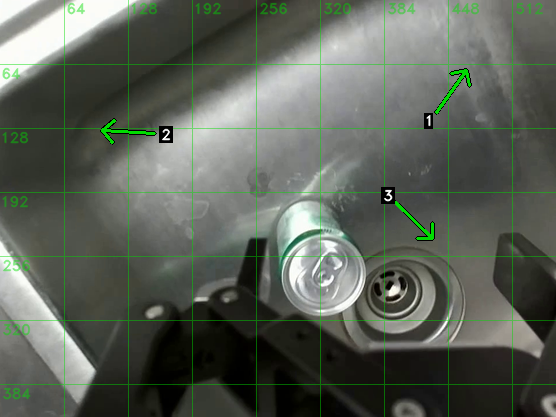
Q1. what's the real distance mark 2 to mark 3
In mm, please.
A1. about 292 millimetres

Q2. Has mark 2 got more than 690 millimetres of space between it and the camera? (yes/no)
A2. no

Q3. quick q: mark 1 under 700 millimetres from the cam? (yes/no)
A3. yes

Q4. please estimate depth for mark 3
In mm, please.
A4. about 371 millimetres

